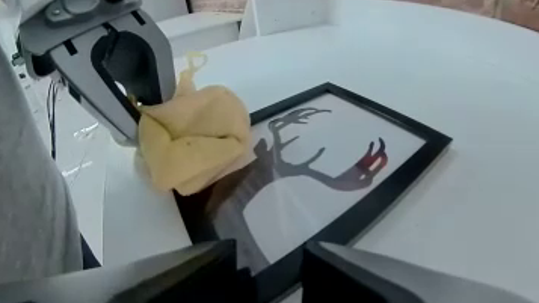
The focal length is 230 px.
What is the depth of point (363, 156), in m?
0.174
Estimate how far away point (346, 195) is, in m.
0.148
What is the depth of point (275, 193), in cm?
15.7
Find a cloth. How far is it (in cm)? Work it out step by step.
Location: (195, 134)
Edge pixels: (149, 179), (235, 95)
Apparent size = √((235 − 149)² + (179 − 95)²) = 120 px
Real size ≈ 9.1 cm
Depth = focal length × real size ÷ apparent size = 230 × 9.1 ÷ 120 = 17.4 cm
